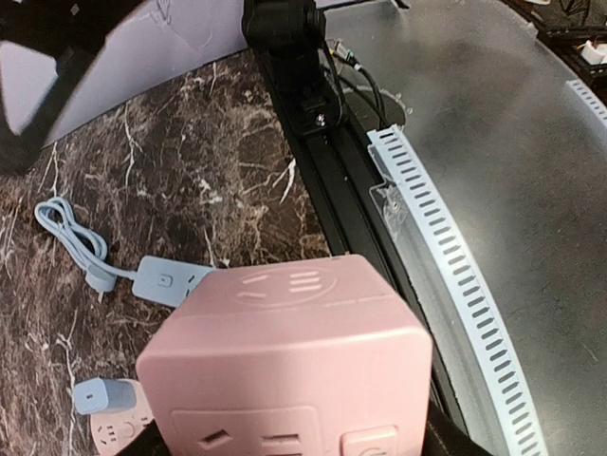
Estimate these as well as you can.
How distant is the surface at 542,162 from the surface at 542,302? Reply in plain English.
Roughly 171mm.

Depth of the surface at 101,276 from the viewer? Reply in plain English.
Roughly 310mm.

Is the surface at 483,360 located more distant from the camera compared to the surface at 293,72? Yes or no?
No.

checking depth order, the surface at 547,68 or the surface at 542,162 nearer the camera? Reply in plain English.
The surface at 542,162.

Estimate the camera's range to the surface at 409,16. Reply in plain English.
Somewhere near 465mm.

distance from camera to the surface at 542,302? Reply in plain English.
That's 245mm.

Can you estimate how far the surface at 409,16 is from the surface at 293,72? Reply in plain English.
Roughly 292mm in a straight line.

